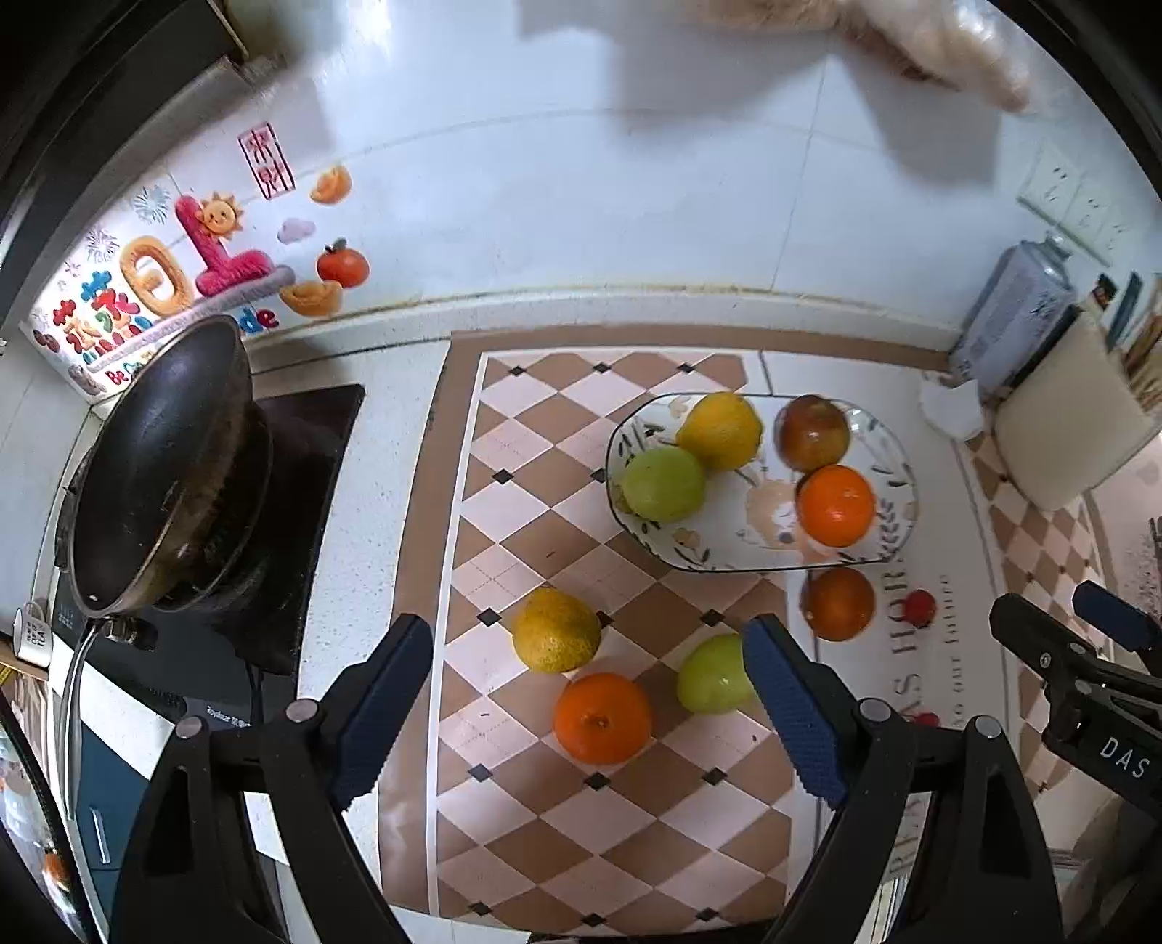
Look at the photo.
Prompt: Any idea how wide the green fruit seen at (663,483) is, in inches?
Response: 2.4 in

